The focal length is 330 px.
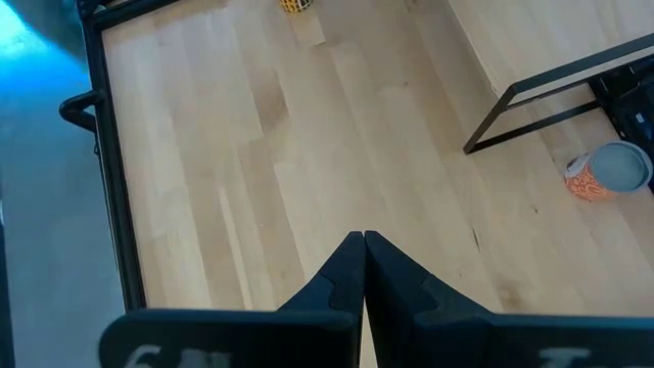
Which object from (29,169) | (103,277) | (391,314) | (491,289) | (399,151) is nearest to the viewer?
(391,314)

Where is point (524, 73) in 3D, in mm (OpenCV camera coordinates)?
(199, -117, 335)

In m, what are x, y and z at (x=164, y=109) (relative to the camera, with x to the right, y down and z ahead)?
(-0.281, -0.132, 0.557)

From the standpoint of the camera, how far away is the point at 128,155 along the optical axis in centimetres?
54.7

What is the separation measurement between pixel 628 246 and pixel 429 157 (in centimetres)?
27.3

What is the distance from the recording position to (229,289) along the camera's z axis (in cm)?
47.6

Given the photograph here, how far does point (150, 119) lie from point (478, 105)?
52.7 centimetres

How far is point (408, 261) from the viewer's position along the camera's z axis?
0.08 metres

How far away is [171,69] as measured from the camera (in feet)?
1.88

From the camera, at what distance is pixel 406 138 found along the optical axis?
1.604 ft

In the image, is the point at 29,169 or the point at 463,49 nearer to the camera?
the point at 463,49

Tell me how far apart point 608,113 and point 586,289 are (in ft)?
0.80

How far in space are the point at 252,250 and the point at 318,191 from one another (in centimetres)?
12.9

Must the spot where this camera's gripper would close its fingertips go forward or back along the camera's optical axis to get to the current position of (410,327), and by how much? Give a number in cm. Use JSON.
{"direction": "back", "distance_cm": 4.9}

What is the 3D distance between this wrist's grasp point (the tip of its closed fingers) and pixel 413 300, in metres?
0.05

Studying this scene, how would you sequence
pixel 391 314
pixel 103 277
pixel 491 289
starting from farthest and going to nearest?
pixel 103 277 > pixel 491 289 > pixel 391 314

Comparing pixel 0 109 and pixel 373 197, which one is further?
pixel 0 109

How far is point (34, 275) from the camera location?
1459mm

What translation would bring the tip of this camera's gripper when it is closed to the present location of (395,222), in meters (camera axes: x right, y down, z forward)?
(0.082, 0.029, 0.355)

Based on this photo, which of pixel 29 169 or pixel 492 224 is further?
pixel 29 169

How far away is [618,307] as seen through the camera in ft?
1.33

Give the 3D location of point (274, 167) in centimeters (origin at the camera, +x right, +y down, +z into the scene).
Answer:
(-8.5, -3.2, 50.8)

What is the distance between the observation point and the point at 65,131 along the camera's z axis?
1.61 meters

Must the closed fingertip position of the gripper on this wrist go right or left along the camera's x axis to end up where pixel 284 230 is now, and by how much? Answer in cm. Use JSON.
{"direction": "left", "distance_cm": 7.6}

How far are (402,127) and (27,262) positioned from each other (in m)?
1.82

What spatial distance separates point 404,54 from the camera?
518mm

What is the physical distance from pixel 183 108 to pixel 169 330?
0.58 m
